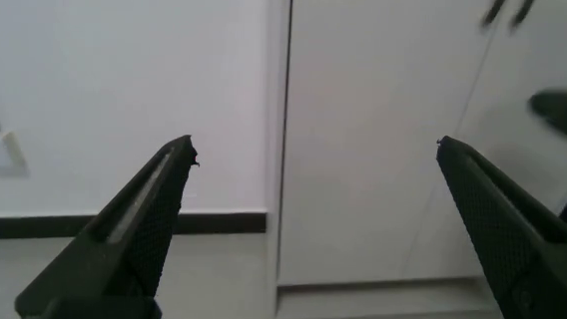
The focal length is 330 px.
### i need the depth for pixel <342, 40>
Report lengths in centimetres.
36.9 centimetres

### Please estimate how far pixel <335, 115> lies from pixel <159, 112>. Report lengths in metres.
0.417 metres

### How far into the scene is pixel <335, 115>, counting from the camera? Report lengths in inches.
16.6 inches

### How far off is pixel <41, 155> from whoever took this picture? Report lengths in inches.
27.3 inches

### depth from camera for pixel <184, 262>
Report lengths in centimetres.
77.6 centimetres

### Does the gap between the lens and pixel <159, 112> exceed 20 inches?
yep

